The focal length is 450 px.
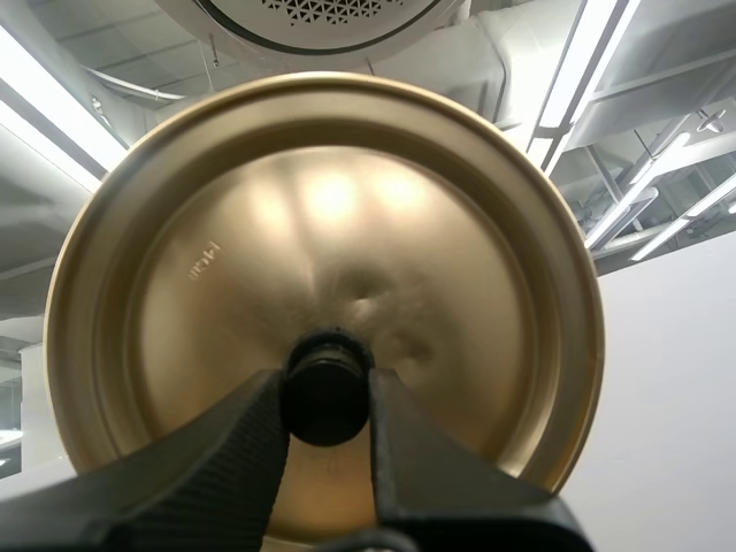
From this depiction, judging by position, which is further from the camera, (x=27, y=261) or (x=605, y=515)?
(x=27, y=261)

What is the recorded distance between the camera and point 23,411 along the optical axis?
4.695 metres

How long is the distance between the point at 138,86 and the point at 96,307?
257.0 cm

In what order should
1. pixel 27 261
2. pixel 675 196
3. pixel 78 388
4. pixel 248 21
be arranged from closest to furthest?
pixel 78 388 < pixel 248 21 < pixel 27 261 < pixel 675 196

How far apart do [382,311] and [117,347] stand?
93 millimetres

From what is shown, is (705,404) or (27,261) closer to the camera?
(705,404)

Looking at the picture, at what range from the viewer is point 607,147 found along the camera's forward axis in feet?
12.997

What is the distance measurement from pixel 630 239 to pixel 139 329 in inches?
227.26

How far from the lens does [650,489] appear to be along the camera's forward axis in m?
0.415

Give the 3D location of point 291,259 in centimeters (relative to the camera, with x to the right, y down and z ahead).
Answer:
(-2.9, -0.5, 15.5)

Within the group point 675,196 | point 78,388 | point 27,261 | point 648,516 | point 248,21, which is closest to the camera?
point 78,388

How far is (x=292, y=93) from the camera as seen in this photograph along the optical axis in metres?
0.147

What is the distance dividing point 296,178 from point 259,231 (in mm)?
22

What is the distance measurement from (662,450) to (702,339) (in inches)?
5.10

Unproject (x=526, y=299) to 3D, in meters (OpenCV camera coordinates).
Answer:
(0.053, 0.009, 0.159)

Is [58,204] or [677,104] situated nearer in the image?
[58,204]

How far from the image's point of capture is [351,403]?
122 mm

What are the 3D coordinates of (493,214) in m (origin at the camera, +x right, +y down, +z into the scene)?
(0.041, -0.021, 0.157)

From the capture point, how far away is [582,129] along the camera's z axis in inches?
101.01

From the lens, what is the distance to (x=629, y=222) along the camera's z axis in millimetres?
4825

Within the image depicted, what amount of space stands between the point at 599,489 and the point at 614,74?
2.350 m

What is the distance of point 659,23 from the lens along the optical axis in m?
1.978

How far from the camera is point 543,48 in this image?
6.655 feet
